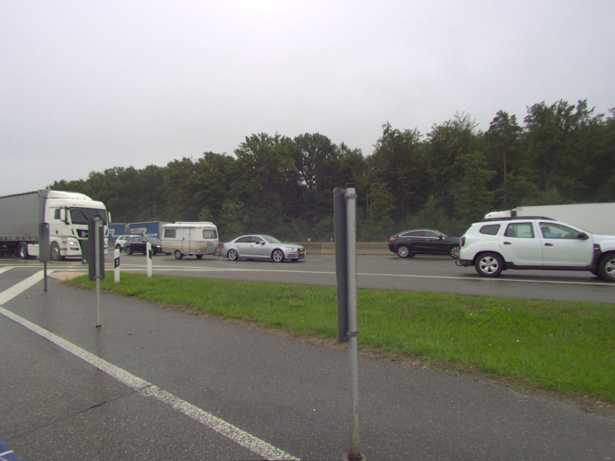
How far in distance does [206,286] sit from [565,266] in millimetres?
8881

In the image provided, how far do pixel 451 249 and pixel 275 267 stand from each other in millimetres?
6648

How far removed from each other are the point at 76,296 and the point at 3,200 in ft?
67.8

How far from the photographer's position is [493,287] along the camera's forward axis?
10.7 m

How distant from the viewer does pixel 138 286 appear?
969 cm

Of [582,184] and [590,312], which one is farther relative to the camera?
[582,184]

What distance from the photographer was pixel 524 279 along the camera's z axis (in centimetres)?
1002

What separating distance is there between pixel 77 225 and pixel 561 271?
2288 cm

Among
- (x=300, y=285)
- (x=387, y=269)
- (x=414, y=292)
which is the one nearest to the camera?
(x=414, y=292)

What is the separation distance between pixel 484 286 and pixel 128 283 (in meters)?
9.65

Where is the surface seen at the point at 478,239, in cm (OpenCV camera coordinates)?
(467, 25, 1093)

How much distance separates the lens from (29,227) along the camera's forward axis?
21.7 meters

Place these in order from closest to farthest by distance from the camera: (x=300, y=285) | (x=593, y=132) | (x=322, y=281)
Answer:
1. (x=300, y=285)
2. (x=322, y=281)
3. (x=593, y=132)

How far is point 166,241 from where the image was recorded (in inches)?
868

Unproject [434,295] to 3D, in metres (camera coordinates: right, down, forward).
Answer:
(2.32, 1.15, 7.24)

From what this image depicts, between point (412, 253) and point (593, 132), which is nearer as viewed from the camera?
point (412, 253)

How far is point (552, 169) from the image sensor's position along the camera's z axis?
76.9 meters

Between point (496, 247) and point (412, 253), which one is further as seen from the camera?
point (412, 253)

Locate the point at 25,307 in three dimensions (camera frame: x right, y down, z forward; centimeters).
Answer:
(-589, 157, 759)

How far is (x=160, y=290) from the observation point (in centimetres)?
912

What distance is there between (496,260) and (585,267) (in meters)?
1.88

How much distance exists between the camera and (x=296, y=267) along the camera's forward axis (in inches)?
619

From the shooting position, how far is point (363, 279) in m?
10.5
